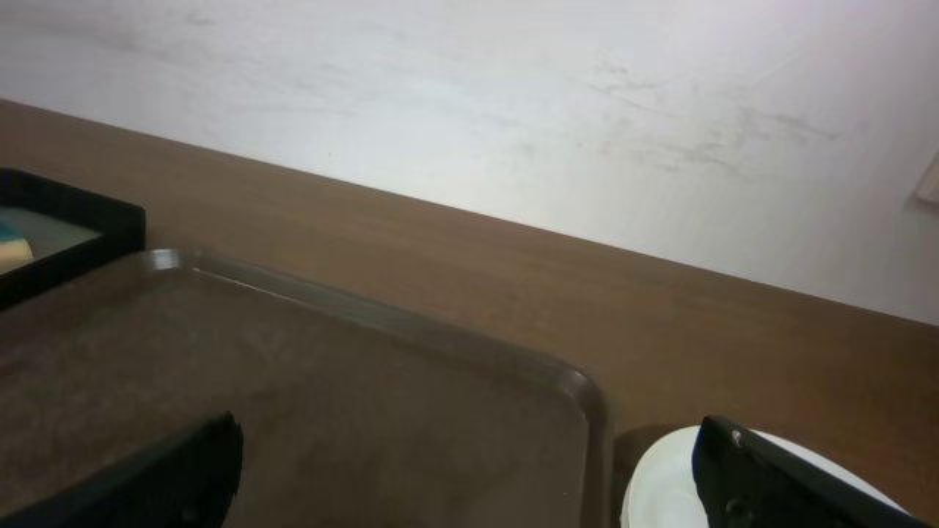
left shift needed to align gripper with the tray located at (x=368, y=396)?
yep
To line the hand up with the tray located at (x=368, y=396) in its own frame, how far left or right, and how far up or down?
left: 2.6 in / down: 5.7 in
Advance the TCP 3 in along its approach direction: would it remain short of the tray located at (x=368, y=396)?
yep
